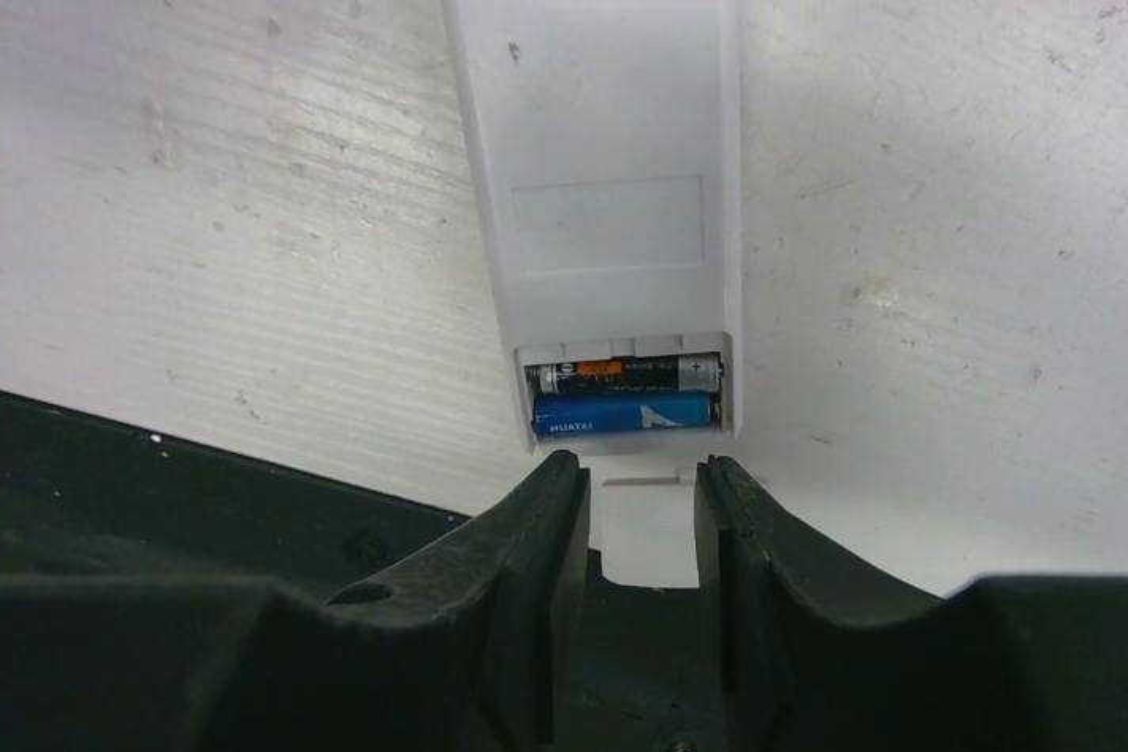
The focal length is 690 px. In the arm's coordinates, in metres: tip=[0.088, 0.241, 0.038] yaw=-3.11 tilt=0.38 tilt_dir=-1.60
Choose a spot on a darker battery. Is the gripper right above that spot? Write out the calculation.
Darker battery: at (628, 372)
Going straight down, the gripper lands at: (639, 419)
Gap right in the image ≈ -0.003 m
Gap up in the image ≈ 0.013 m
Image right, in the arm's axes = (cos(yaw), sin(yaw)) = (cos(-3.11), sin(-3.11)) = (-1.000, -0.032)
Image up, in the arm's axes = (-sin(yaw), cos(yaw)) = (0.032, -1.000)
Move = gap right × image right + gap up × image up = -0.003 × (-1.000, -0.032) + 0.013 × (0.032, -1.000) = (0.003, -0.013) m
New position = tip + move = (0.088, 0.241) + (0.003, -0.013) = (0.091, 0.228) m
Distance to move = √(0.003² + (-0.013)²) = 0.013 m
Lined up (within 0.02 m)? 0.013 < 0.02, so yes
